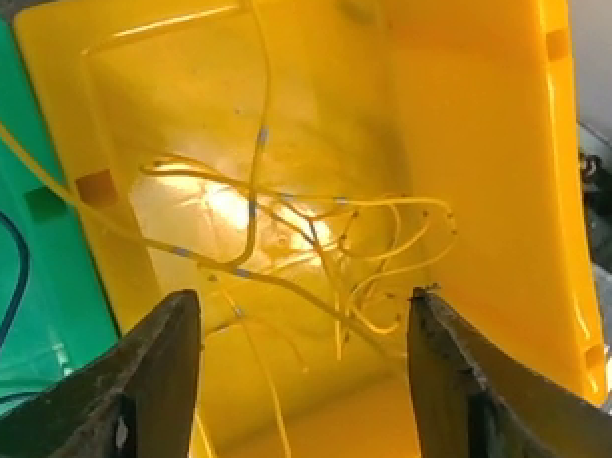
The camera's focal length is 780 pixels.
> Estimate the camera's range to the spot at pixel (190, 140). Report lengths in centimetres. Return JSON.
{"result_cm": 23.2}
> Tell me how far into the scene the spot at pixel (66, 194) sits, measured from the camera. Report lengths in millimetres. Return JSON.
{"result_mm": 147}
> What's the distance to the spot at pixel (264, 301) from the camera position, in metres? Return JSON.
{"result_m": 0.255}
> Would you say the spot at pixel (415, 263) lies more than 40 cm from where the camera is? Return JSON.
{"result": false}
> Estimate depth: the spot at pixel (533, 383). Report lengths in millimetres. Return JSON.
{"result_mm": 101}
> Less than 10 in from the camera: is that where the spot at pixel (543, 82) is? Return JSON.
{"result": true}
